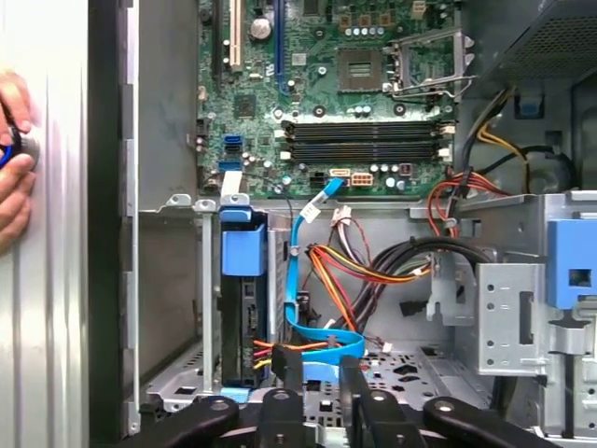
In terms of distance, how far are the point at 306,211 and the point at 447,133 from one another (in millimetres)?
143

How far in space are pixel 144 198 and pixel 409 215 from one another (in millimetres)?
233

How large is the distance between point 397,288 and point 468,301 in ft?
0.243

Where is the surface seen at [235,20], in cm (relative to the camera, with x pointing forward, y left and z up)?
(34.6, 6.0, 19.7)

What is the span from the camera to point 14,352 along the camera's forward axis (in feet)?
1.313

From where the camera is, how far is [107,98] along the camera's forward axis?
206 millimetres

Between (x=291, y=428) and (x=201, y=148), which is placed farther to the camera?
(x=201, y=148)

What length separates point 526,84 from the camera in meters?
0.312

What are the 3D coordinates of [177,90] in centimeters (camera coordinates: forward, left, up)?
(32.4, 10.7, 12.3)

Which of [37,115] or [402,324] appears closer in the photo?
[402,324]

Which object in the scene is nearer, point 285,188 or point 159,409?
point 159,409

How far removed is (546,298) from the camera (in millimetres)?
193

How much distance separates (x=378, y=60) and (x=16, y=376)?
0.502 m

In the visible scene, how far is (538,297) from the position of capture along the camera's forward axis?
194 millimetres

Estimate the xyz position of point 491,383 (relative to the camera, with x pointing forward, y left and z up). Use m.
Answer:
(0.263, -0.138, -0.111)

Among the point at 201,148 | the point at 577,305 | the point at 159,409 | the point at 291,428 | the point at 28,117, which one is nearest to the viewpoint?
the point at 291,428

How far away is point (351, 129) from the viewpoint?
0.342 meters

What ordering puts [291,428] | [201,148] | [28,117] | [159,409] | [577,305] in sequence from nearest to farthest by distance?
[291,428]
[577,305]
[159,409]
[201,148]
[28,117]

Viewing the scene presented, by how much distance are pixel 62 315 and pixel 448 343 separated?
0.403m

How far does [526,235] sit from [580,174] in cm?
17.2

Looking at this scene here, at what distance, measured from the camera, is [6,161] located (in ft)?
1.211

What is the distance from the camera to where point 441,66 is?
33.6 cm

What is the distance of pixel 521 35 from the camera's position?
0.234m
